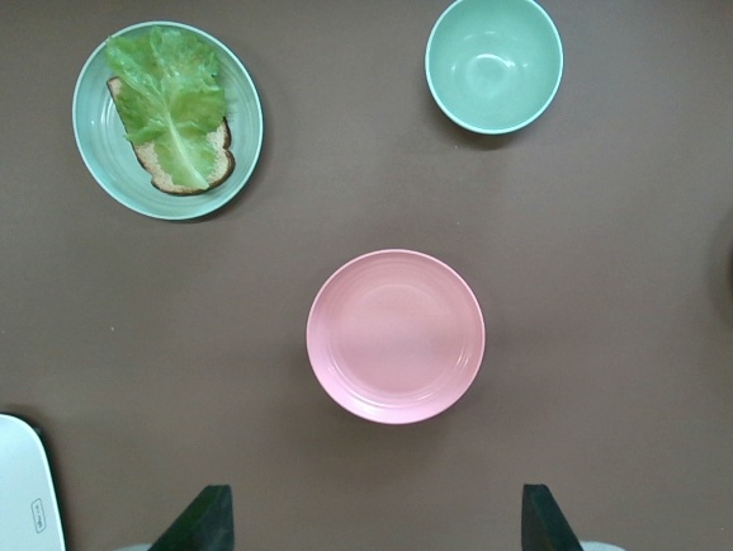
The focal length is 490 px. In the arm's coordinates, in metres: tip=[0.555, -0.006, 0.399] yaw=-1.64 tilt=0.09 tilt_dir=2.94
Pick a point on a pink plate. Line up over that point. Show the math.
Pink plate: pixel (396, 324)
Going straight down, the gripper lands at: (404, 303)
Error right in the image: about -0.010 m
Error up in the image: about -0.025 m
Image right, in the arm's axes = (cos(yaw), sin(yaw)) = (cos(-1.64), sin(-1.64)) = (-0.069, -0.998)
Image up, in the arm's axes = (-sin(yaw), cos(yaw)) = (0.998, -0.069)
Move = error right * image right + error up * image up = -0.010 * (-0.069, -0.998) + (-0.025) * (0.998, -0.069) = (-0.024, 0.012) m
New position = tip + move = (0.555, -0.006) + (-0.024, 0.012) = (0.531, 0.006) m
Length of the move = sqrt((-0.024)^2 + 0.012^2) = 0.027 m
Lined up before the move (within 0.02 m)? 0.027 >= 0.02, so no
